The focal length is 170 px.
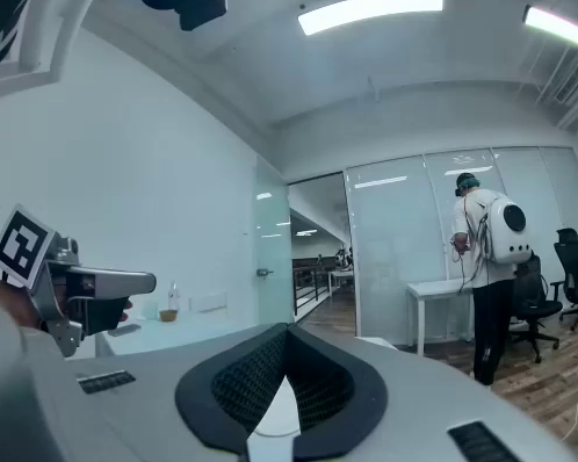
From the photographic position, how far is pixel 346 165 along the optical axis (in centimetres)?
208.2

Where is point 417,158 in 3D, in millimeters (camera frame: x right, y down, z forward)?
(1524, -868, 1733)

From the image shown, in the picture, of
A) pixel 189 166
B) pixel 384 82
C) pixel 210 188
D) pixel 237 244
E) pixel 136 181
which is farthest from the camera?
pixel 384 82

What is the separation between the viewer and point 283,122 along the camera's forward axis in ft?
8.002

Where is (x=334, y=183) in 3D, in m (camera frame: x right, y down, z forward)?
(0.716, -0.737, 2.646)

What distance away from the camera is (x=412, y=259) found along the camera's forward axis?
166.3 cm

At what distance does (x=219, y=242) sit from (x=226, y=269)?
22.9cm

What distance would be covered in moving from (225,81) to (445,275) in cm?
327.0

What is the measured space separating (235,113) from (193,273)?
75.58 inches

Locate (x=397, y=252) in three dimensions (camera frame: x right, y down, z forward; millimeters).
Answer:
(1196, 234, 1747)

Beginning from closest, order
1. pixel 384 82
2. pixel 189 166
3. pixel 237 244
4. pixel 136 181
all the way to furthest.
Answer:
pixel 136 181 → pixel 189 166 → pixel 237 244 → pixel 384 82

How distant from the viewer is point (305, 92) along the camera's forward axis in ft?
6.304

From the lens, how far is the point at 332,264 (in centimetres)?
383.8

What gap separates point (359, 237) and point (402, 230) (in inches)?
19.35

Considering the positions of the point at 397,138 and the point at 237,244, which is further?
the point at 397,138

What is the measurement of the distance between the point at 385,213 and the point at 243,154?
1688 millimetres

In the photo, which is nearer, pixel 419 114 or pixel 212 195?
pixel 212 195

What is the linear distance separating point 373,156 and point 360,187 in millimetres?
432

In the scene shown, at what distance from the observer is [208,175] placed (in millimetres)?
1290

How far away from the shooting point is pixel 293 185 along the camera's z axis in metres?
2.459

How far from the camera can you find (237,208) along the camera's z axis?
60.56 inches

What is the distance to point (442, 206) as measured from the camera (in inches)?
61.91

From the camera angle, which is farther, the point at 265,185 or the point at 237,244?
the point at 265,185
